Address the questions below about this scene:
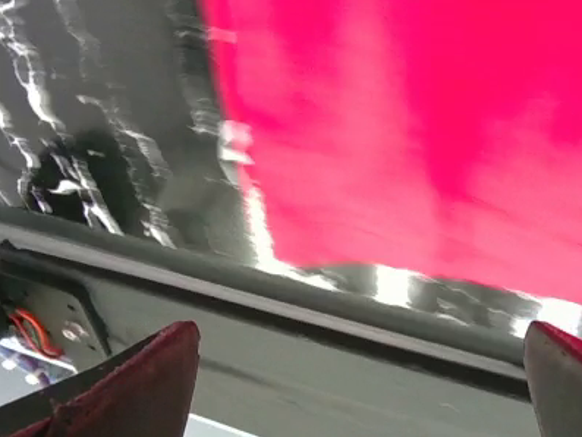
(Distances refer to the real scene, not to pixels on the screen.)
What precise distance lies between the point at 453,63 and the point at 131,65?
139 mm

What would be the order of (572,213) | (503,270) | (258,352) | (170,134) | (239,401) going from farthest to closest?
(239,401) → (258,352) → (170,134) → (503,270) → (572,213)

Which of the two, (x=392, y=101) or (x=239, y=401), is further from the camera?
(x=239, y=401)

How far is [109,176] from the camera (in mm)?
304

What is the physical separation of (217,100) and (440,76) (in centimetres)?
9.7

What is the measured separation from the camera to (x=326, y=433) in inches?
14.05

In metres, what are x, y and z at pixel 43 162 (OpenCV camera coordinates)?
(-0.129, -0.029, 0.322)

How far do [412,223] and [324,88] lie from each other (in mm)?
63

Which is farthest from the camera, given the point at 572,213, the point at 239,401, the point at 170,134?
the point at 239,401

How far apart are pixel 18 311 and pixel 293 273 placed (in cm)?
23.6

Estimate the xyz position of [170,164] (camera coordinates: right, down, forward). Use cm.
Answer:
(-5.5, -2.4, 27.8)

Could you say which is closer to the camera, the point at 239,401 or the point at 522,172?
the point at 522,172

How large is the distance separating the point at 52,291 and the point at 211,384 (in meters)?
0.118

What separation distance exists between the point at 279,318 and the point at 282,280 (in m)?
0.033

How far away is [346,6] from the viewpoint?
18.4 centimetres

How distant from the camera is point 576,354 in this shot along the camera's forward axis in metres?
0.110

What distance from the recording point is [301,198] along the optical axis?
245 millimetres

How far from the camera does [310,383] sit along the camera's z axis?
1.092ft

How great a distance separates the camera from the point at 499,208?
0.205 m

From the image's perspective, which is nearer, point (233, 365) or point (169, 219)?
point (169, 219)

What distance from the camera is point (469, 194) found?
20.6 centimetres

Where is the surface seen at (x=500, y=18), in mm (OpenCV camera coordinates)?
(61, -58, 164)

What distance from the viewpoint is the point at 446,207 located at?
21.5 centimetres
